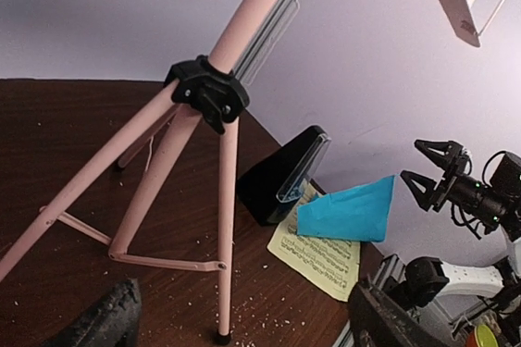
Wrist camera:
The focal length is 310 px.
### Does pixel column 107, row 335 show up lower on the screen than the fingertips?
Yes.

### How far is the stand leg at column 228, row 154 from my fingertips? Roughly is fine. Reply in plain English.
15 cm from the fingertips.

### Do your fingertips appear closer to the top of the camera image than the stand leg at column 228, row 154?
No.

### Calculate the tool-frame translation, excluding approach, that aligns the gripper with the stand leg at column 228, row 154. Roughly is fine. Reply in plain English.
Move 1 cm to the left and 2 cm down.

